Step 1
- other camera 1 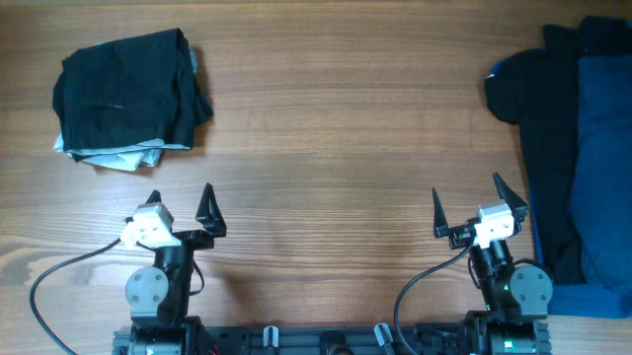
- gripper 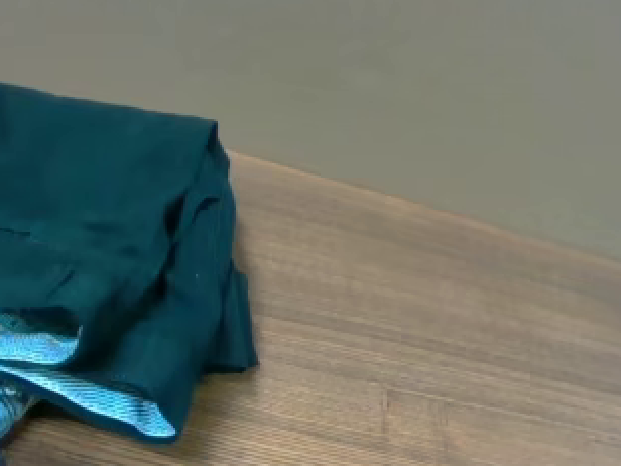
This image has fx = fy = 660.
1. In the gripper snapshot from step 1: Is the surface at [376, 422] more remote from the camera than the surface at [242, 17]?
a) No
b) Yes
a)
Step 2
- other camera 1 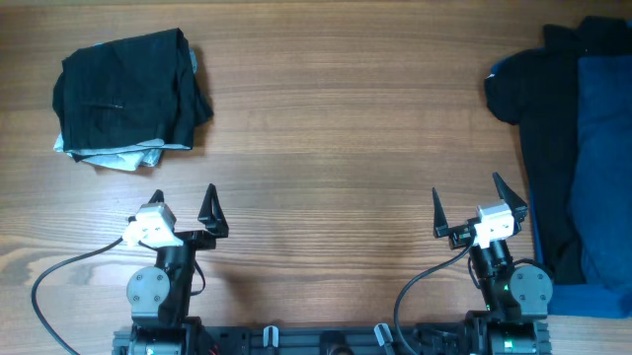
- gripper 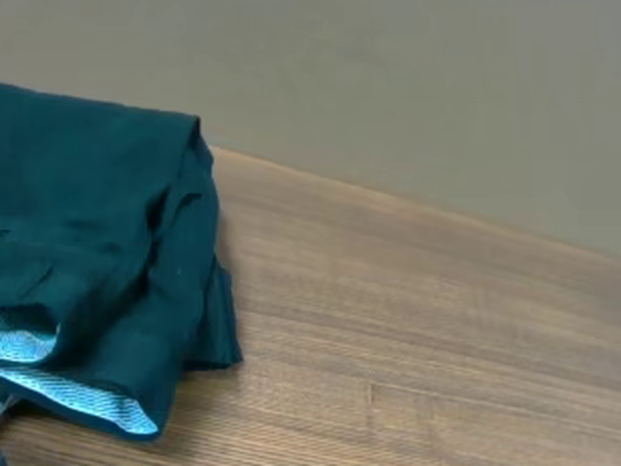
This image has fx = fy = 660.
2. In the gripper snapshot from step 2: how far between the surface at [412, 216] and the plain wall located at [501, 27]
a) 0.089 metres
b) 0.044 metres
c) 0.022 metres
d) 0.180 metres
d)
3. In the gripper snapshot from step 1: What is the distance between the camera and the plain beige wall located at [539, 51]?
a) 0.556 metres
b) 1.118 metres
a)
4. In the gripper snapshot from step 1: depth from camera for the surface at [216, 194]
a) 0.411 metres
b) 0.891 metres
a)
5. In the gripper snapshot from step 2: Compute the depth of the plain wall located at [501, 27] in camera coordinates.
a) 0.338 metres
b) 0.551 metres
b)
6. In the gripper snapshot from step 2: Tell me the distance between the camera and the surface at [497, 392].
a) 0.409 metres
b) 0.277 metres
a)
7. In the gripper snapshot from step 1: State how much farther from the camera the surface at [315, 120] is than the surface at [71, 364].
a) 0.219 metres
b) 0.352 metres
b)
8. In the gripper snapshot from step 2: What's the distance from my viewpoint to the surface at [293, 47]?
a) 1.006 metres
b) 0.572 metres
b)
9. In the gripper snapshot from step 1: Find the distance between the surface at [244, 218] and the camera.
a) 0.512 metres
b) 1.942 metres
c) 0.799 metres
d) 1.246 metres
a)
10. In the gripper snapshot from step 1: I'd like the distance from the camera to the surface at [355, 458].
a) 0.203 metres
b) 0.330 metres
b)
